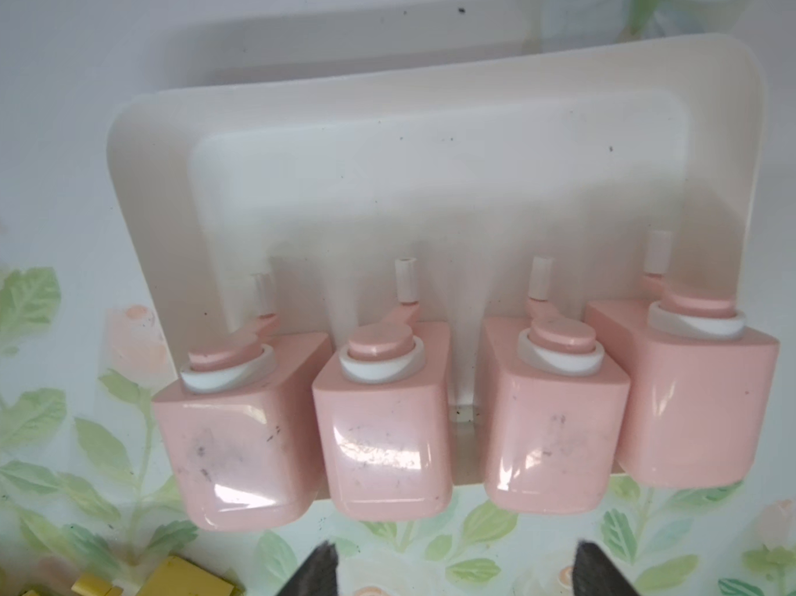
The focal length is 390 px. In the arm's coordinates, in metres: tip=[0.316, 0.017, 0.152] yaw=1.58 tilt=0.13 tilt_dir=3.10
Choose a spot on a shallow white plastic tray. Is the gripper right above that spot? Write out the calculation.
Shallow white plastic tray: pixel (511, 96)
Going straight down, the gripper lands at: (457, 344)
Offset right in the picture ≈ 0.025 m
Offset up in the picture ≈ 0.120 m
Picture right, in the arm's axes = (cos(yaw), sin(yaw)) = (cos(1.58), sin(1.58)) = (-0.009, 1.000)
Picture up, in the arm's axes = (-sin(yaw), cos(yaw)) = (-1.000, -0.009)
Move = offset right * picture right + offset up * picture up = 0.025 * (-0.009, 1.000) + 0.120 * (-1.000, -0.009) = (-0.120, 0.024) m
Goal = tip + move = (0.316, 0.017) + (-0.120, 0.024) = (0.196, 0.041) m
Length of the move = sqrt((-0.120)^2 + 0.024^2) = 0.122 m
Lined up (within 0.02 m)? 0.122 >= 0.02, so no
